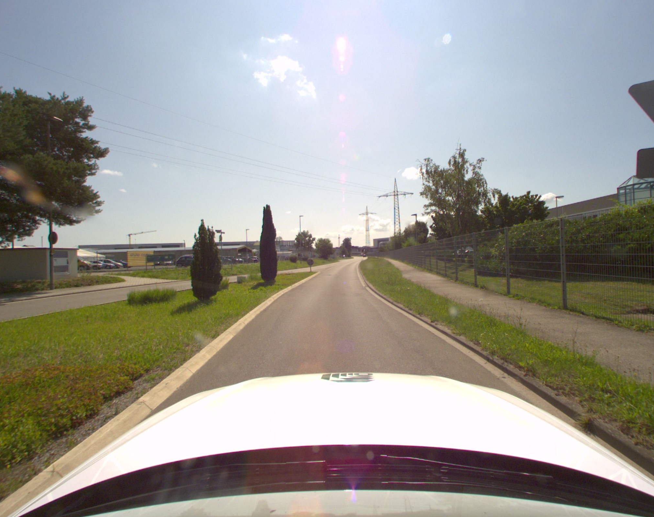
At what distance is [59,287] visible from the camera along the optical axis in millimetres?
16618

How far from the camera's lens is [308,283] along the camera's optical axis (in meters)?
17.8

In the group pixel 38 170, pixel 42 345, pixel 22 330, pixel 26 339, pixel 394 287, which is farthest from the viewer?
pixel 38 170

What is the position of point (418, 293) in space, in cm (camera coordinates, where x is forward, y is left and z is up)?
(1055, -313, -117)

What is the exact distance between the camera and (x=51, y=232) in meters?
15.9

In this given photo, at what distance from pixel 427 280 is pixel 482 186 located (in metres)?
10.6

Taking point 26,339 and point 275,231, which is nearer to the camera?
point 26,339

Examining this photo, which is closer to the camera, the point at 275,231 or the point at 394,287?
the point at 394,287

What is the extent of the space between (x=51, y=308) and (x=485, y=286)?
14.8 metres

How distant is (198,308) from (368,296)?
570 cm

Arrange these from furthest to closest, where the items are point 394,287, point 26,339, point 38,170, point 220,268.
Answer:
point 38,170 → point 394,287 → point 220,268 → point 26,339

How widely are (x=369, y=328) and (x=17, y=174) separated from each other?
17.3m

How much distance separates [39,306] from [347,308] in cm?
1071

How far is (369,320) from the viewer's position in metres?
7.41

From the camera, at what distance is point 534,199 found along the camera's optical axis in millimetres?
37044

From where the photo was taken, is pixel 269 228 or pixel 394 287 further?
pixel 269 228

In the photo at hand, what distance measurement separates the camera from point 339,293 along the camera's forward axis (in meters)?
12.9

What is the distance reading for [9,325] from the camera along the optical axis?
7525mm

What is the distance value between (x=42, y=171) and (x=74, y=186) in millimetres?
1667

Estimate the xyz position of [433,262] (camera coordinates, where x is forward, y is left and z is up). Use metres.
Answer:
(20.34, -7.08, -0.25)

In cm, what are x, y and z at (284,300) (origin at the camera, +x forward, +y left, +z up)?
(1128, 144, -146)

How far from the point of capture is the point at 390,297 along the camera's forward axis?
1045cm

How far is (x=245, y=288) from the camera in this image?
51.4ft
